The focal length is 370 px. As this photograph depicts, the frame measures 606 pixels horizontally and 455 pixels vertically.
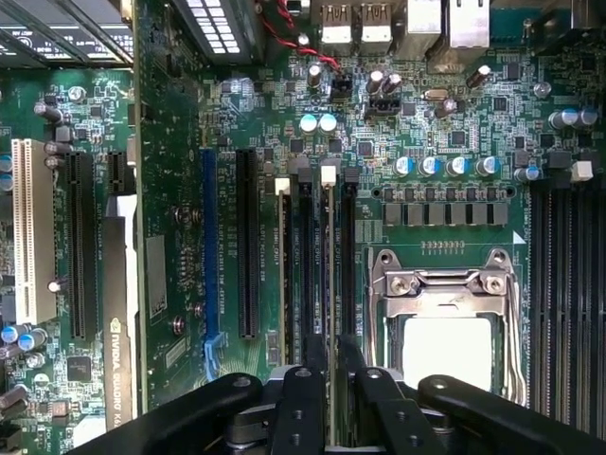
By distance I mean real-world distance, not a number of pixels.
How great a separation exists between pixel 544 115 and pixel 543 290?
0.285 feet

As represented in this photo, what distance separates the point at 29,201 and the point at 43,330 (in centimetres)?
6.5

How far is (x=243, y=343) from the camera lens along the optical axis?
18.6 centimetres

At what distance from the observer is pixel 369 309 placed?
0.182m

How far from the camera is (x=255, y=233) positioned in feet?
0.598

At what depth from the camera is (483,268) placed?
0.183m

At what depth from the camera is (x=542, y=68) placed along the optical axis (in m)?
0.182

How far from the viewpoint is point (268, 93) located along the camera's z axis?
18.3cm

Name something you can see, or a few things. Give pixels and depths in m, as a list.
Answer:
- CPU socket [445, 323]: 0.179 m

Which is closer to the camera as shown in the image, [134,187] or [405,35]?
[405,35]

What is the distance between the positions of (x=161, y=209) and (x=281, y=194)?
51 millimetres

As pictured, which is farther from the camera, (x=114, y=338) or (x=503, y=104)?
(x=503, y=104)

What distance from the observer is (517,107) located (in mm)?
182

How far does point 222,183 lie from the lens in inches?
7.24

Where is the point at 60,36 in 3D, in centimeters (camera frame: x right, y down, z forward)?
(-10.2, -8.2, 15.5)

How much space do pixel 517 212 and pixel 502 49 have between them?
8.1 centimetres

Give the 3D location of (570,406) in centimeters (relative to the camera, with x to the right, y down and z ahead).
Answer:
(13.4, 8.7, 18.4)

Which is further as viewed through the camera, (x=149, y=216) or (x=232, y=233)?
(x=232, y=233)
